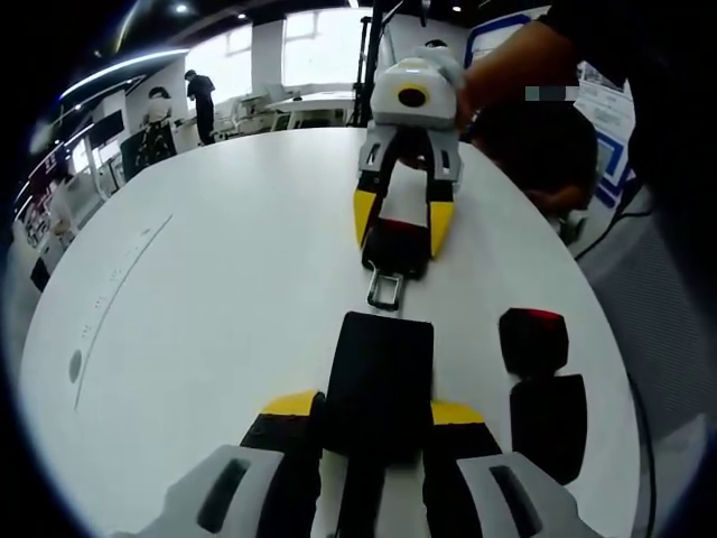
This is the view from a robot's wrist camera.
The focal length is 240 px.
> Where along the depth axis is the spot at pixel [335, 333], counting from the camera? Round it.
0.16 m
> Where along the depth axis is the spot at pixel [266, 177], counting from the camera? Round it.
0.31 m
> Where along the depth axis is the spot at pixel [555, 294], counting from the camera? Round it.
0.19 m
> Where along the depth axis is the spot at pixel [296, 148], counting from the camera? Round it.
0.40 m
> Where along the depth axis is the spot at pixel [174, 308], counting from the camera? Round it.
0.15 m
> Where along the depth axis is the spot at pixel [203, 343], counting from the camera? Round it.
0.14 m
